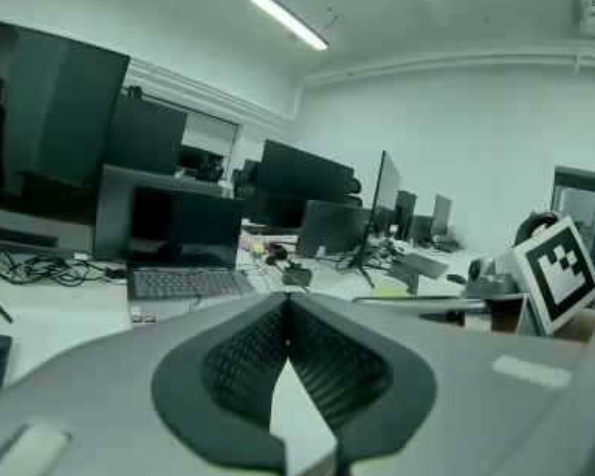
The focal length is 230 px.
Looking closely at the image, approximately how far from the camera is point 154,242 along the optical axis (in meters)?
0.55

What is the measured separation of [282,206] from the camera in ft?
3.38

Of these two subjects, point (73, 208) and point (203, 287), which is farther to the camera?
point (203, 287)

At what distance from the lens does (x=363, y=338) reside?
7.3 centimetres

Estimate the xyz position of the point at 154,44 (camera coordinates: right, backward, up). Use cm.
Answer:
(-183.3, -198.2, 236.2)

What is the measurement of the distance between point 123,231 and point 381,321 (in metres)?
0.63

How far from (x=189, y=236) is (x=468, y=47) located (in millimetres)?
3441

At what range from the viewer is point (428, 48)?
2225 millimetres

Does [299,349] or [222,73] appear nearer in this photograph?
[299,349]

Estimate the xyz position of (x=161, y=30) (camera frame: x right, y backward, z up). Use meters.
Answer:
(-1.756, -1.945, 2.573)

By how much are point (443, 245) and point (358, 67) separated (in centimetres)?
266.3

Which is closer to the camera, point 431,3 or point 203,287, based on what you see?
point 203,287

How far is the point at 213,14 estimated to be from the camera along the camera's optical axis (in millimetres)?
2217

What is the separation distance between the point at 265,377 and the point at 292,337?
22mm

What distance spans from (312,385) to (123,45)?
3.54 m

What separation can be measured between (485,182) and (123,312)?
293.4cm

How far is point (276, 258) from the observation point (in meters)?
0.81

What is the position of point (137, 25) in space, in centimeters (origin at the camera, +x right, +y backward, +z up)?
(-200.9, -173.7, 251.7)

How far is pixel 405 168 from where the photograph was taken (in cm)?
264.3

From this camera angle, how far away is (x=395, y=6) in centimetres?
178.6

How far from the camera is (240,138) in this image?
3.58 meters

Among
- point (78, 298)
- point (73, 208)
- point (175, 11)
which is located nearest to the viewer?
point (73, 208)

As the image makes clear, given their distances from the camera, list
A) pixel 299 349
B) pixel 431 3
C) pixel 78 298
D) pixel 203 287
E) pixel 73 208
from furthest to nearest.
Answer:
pixel 431 3
pixel 203 287
pixel 78 298
pixel 73 208
pixel 299 349
